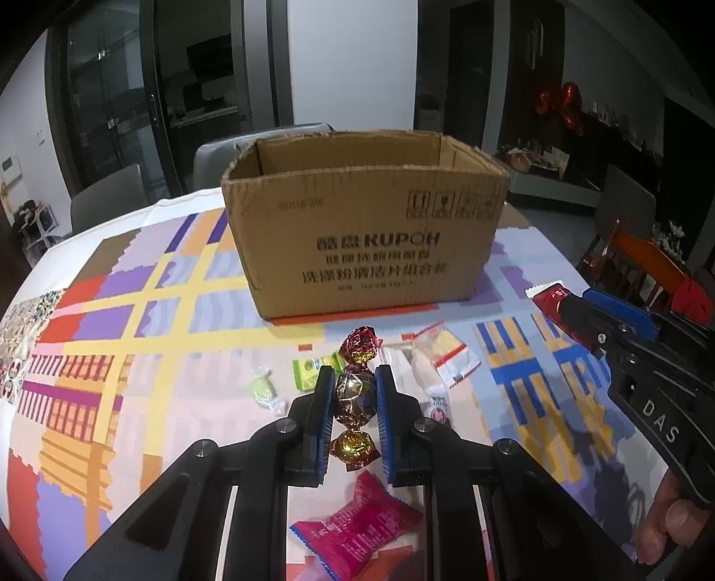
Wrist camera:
how far is it the spot at pixel <342, 262> to the spot at pixel <188, 184>
(A) 128.0 inches
(B) 85.6 inches
Answer: A
What distance separates the spot at pixel <529, 277> from the spot at pixel <367, 124>?
(A) 46.9 inches
(B) 96.6 inches
Answer: A
which is deeper the spot at pixel <367, 124> or the spot at pixel <342, 262>
(A) the spot at pixel <367, 124>
(B) the spot at pixel <342, 262>
Answer: A
Pick the farther one: the spot at pixel <477, 454> or the spot at pixel <529, 277>.
(A) the spot at pixel <477, 454>
(B) the spot at pixel <529, 277>
Answer: B
does the camera sit more than 25 inches from the spot at pixel <380, 149>
(A) No
(B) Yes
Answer: A
Can you see whether the spot at pixel <188, 184> or the spot at pixel <259, 236> is farther from the camera?
(A) the spot at pixel <188, 184>
(B) the spot at pixel <259, 236>
Answer: A
What's the straight distance from the spot at pixel <259, 236> over to the spot at pixel <477, 454>?
(A) 7.8 inches
(B) 4.5 inches
Answer: A
